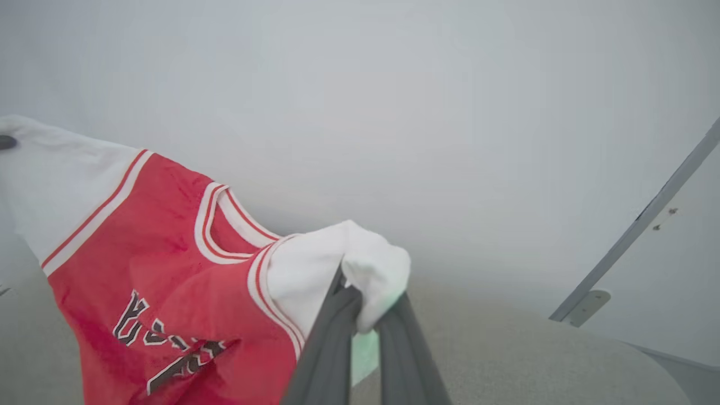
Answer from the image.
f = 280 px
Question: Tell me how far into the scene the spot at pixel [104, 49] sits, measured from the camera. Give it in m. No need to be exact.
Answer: 0.54 m

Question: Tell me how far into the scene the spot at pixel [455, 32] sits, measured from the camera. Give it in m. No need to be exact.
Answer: 0.34 m

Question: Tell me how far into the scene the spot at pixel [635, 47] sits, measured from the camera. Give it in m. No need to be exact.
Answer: 0.29 m

